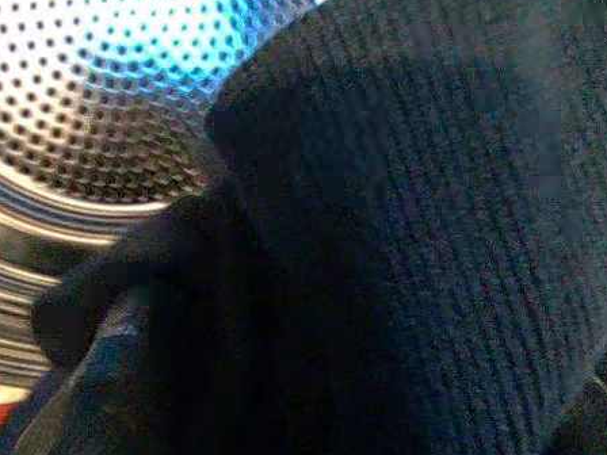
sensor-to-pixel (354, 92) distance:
0.056 metres
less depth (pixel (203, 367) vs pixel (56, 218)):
pixel (203, 367)
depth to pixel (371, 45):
0.056 metres
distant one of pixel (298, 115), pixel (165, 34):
pixel (165, 34)
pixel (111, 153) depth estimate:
0.439 metres
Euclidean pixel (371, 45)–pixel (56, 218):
0.402 metres
